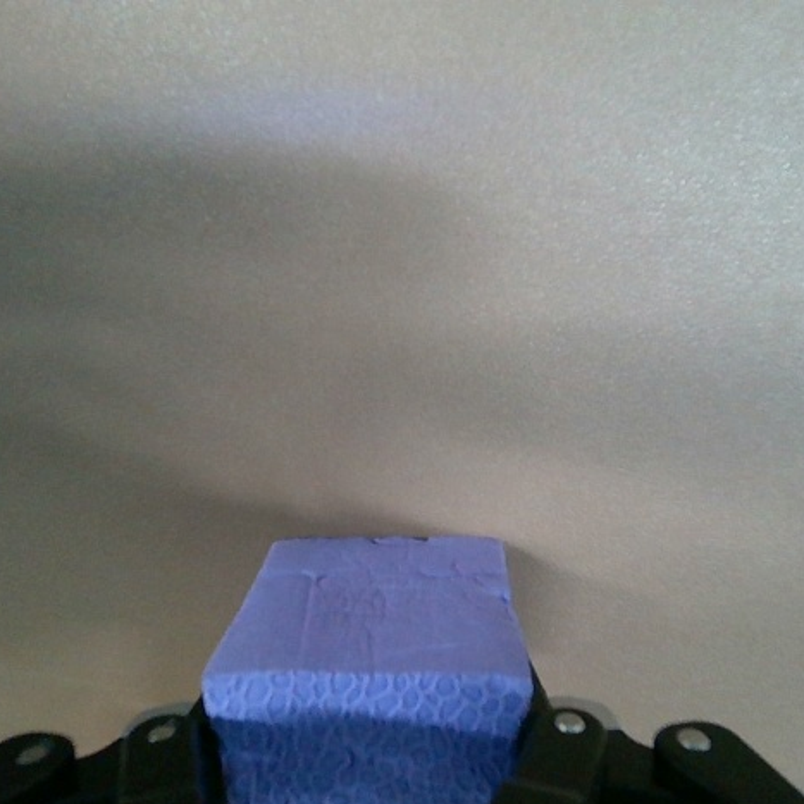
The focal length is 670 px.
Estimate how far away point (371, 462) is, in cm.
16.3
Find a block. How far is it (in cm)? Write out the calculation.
Position in the image: (371, 680)
Edges: (204, 681), (531, 681)
Size in pixels = 531 - 204 = 327 px
True size ≈ 5.5 cm
Depth = focal length · true size / size in pixels = 670 · 5.5 / 327 = 11.3 cm
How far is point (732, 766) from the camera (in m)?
0.10
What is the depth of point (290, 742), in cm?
11.3
